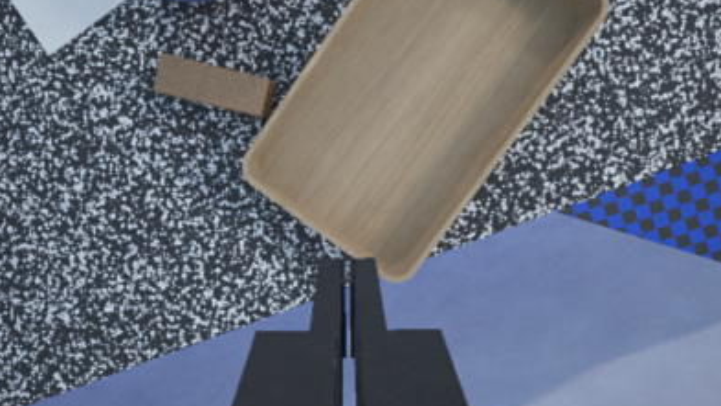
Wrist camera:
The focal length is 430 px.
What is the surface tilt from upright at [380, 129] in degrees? 90 deg
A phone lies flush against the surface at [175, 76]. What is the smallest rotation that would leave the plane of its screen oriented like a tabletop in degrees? 0 deg
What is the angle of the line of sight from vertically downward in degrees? 7 deg
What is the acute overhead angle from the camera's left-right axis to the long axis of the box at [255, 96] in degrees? 14 deg
